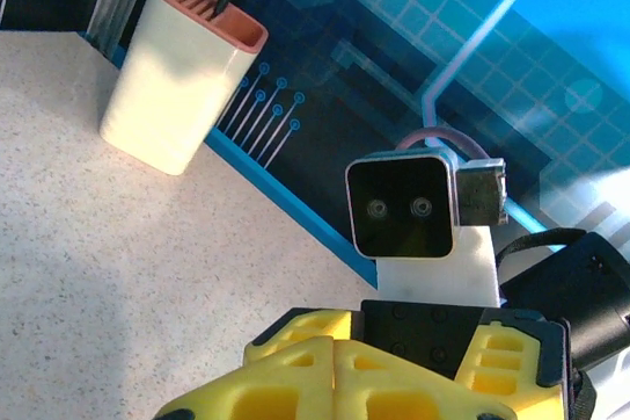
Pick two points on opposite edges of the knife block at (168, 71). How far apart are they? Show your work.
Physical size ~ 12.2 cm
Endpoints: (129, 50), (226, 103)
Apparent size = sqrt((226 - 129)**2 + (103 - 50)**2) = 111 px
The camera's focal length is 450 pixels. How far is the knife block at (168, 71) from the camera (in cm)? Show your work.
Depth = focal length * physical size / apparent size = 450 * 12.2 / 111 = 49.5 cm
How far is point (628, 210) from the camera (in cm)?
59.8
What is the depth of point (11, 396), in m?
0.312
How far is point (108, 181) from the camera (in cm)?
51.9
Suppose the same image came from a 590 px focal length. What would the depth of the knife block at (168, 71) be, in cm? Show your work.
Depth = focal length * physical size / apparent size = 590 * 12.2 / 111 = 64.8 cm
